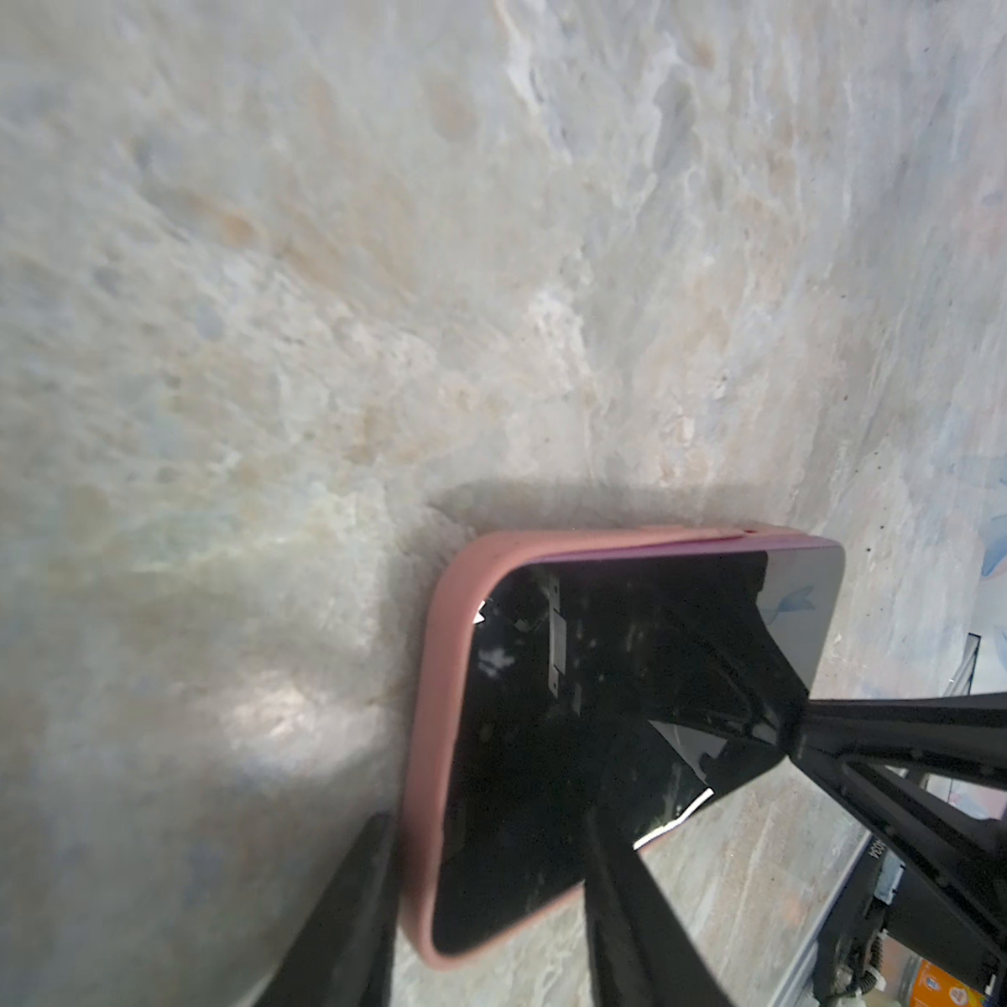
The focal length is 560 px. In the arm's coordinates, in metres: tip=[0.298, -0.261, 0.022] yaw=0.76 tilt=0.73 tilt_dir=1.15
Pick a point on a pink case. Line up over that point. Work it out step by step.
Pink case: at (427, 698)
Where the gripper would land: (479, 836)
Gap right in the image ~ -0.006 m
Gap up in the image ~ 0.024 m
Image right, in the arm's axes = (cos(yaw), sin(yaw)) = (cos(0.76), sin(0.76)) = (0.725, 0.689)
Image up, in the arm's axes = (-sin(yaw), cos(yaw)) = (-0.689, 0.725)
Move = gap right * image right + gap up * image up = -0.006 * (0.725, 0.689) + 0.024 * (-0.689, 0.725) = (-0.021, 0.013) m
New position = tip + move = (0.298, -0.261) + (-0.021, 0.013) = (0.277, -0.248) m
Length of the move = sqrt((-0.021)**2 + 0.013**2) = 0.025 m
Lined up to begin with (within 0.02 m)? 0.025 >= 0.02, so no
